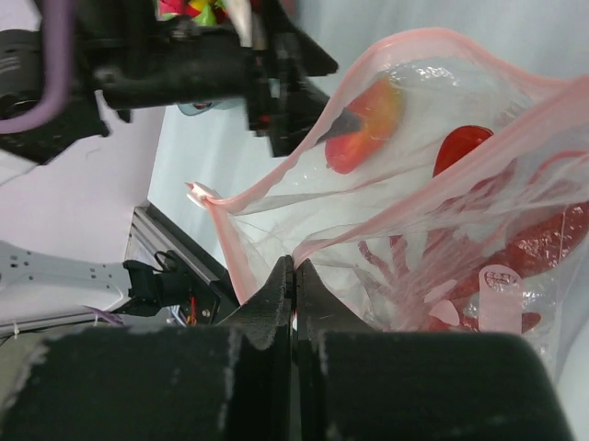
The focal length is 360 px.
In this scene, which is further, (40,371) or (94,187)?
(94,187)

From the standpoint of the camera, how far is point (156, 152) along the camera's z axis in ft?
2.664

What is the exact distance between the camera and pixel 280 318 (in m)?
0.085

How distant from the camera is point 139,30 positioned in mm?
239

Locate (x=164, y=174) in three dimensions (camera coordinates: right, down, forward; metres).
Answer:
(-0.294, -0.108, 0.787)

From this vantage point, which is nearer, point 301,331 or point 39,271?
point 301,331

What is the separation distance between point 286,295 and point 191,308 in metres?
0.622

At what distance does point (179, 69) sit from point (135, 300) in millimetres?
428

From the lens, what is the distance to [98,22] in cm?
22.6

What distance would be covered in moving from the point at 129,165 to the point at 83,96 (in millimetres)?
629

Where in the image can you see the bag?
(442, 211)

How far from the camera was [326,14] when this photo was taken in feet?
1.571

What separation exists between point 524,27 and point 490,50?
2.9 centimetres

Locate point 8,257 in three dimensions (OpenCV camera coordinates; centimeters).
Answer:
(-34.1, 4.1, 41.8)

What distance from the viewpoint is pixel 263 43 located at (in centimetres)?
25.7

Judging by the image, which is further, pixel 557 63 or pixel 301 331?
pixel 557 63

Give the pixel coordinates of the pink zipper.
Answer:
(225, 249)

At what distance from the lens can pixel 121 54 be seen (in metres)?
0.250

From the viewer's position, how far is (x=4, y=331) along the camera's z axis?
77.1 cm
